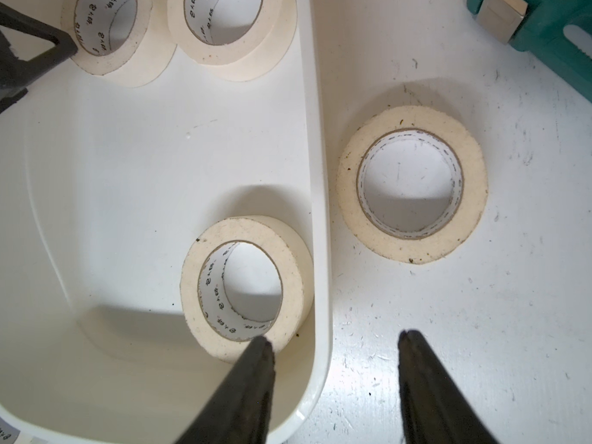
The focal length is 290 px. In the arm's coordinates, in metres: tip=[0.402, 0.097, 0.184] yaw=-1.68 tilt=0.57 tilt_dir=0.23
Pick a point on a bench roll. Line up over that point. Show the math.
Bench roll: at (412, 248)
Where the gripper would land: (370, 262)
Error right in the image ≈ 0.035 m
Error up in the image ≈ 0.017 m
Image right, in the arm's axes = (cos(yaw), sin(yaw)) = (cos(-1.68), sin(-1.68)) = (-0.109, -0.994)
Image up, in the arm's axes = (-sin(yaw), cos(yaw)) = (0.994, -0.109)
Move = error right * image right + error up * image up = 0.035 * (-0.109, -0.994) + 0.017 * (0.994, -0.109) = (0.013, -0.037) m
New position = tip + move = (0.402, 0.097) + (0.013, -0.037) = (0.415, 0.060) m
Length of the move = sqrt(0.013^2 + (-0.037)^2) = 0.039 m
Already lined up (within 0.02 m)? 0.039 >= 0.02, so no
